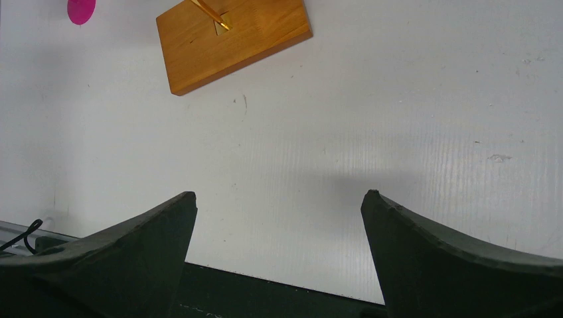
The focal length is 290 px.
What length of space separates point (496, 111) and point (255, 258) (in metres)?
0.32

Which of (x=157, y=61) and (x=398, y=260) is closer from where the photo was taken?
(x=398, y=260)

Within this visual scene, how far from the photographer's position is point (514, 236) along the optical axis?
0.896ft

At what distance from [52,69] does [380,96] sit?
0.61 metres

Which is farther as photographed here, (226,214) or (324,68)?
(226,214)

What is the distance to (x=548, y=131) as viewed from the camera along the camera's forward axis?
264 millimetres

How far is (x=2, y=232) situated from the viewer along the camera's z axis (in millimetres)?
603

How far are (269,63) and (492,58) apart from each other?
0.801 ft

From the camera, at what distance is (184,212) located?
0.431 feet

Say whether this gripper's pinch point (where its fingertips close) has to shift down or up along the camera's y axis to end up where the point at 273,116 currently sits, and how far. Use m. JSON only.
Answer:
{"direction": "up", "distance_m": 0.076}

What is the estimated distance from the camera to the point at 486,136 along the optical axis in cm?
28.2

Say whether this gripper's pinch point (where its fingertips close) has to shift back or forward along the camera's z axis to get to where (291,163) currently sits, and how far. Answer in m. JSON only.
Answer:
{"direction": "forward", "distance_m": 0.209}

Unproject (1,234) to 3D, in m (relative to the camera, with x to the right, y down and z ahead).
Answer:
(-0.595, 0.155, 0.604)

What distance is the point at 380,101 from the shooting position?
0.32 metres

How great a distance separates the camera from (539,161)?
266 mm

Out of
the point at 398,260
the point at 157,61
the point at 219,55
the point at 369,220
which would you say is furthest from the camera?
the point at 157,61

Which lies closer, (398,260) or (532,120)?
(398,260)

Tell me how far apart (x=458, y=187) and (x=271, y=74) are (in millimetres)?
251

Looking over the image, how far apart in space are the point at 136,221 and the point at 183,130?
34.3cm

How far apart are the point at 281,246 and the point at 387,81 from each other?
23.4 centimetres

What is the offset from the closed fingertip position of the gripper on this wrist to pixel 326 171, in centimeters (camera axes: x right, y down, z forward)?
(5.4, -0.6, 19.3)

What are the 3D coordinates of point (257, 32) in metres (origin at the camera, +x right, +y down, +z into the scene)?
(-0.030, -0.160, 0.355)

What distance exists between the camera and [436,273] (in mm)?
79

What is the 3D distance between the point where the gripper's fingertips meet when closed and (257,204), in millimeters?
232

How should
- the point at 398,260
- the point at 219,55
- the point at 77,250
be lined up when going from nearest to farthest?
1. the point at 77,250
2. the point at 398,260
3. the point at 219,55

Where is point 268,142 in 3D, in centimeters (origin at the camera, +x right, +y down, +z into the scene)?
(-1.7, -2.4, 37.1)

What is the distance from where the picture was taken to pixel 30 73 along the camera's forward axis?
1.882 ft
